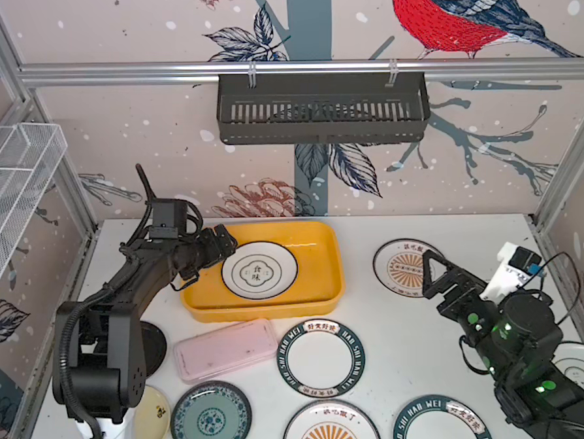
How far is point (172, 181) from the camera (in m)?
1.178
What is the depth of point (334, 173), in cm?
117.3
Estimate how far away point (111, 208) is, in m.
1.230
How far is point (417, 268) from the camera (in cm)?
112.5
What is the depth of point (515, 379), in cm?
59.4
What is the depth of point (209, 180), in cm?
117.8
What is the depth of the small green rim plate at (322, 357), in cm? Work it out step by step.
Actual span ≈ 16.8 cm
Opposite edges: (322, 317), (322, 397)
Apparent span = 397 - 317 = 80 px
Focal length ≈ 470 px
Depth = focal length · actual span / apparent span = 470 · 16.8 / 80 = 98.7 cm
